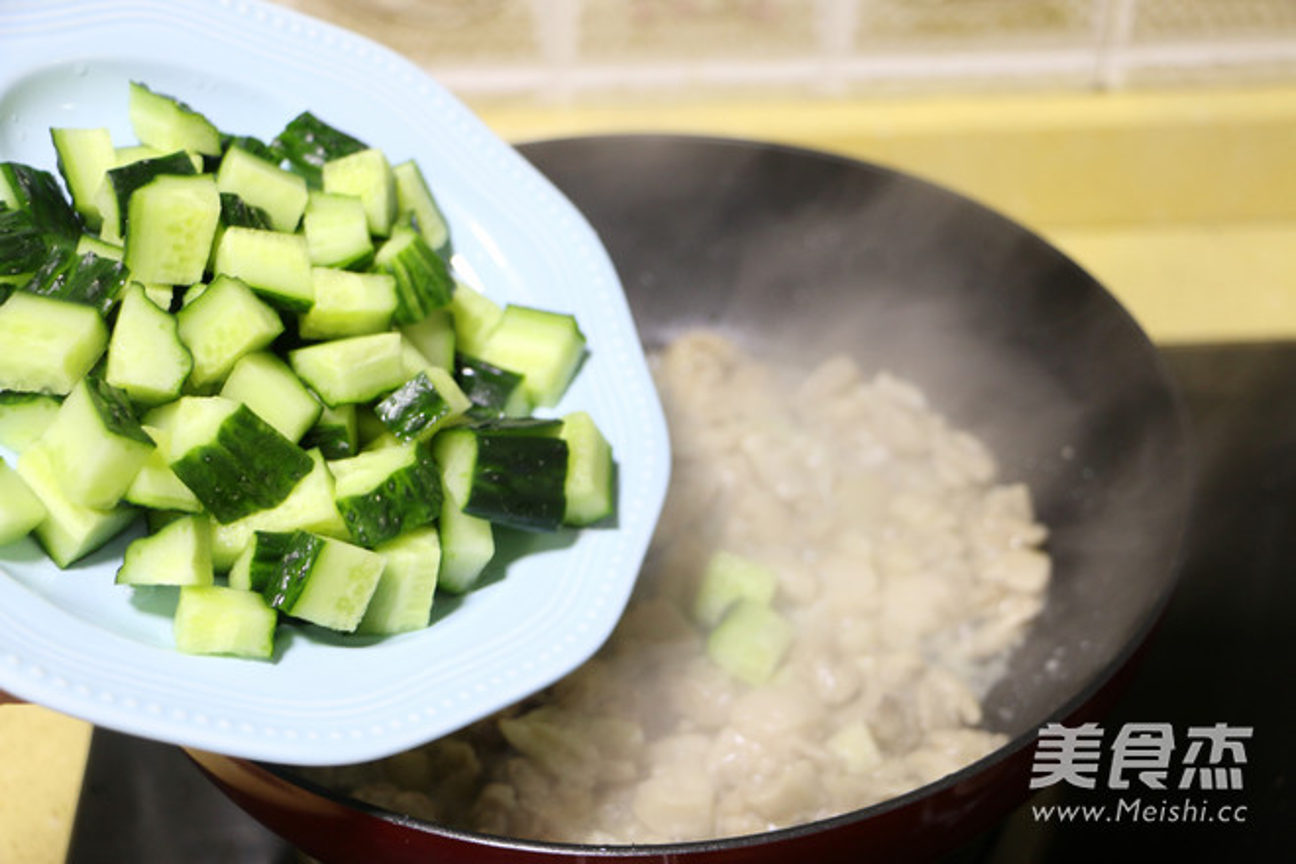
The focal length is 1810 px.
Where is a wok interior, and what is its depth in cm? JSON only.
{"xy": [925, 332], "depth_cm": 54.8}
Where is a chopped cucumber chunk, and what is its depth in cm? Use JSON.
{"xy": [232, 458], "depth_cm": 36.1}
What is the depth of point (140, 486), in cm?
36.0
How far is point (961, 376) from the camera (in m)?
0.540
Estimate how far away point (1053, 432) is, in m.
0.510
